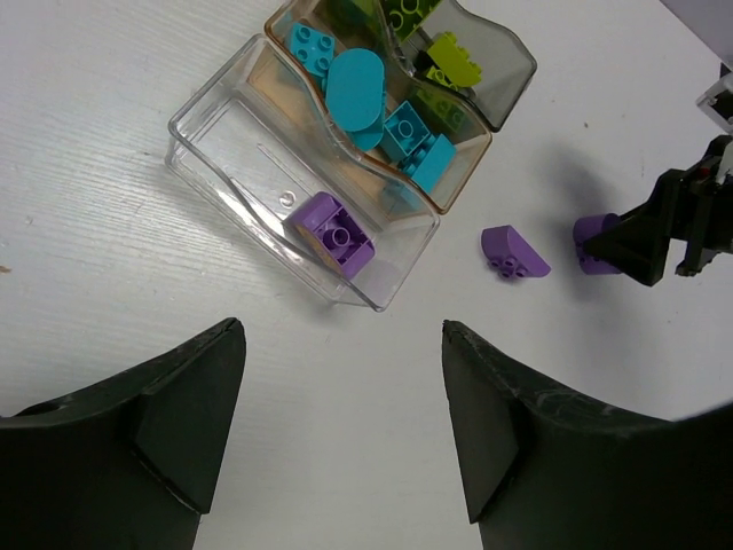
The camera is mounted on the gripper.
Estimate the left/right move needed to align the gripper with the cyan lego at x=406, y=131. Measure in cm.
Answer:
The TCP must translate sideways to align with the cyan lego at x=406, y=131, by 4cm right.
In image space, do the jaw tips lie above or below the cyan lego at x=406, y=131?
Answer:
In the image, the jaw tips are below the cyan lego at x=406, y=131.
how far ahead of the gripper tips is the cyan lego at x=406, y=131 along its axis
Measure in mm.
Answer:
The axial distance from the jaws to the cyan lego at x=406, y=131 is 228mm.
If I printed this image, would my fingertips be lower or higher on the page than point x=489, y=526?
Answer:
In the image, the fingertips appear higher than point x=489, y=526.
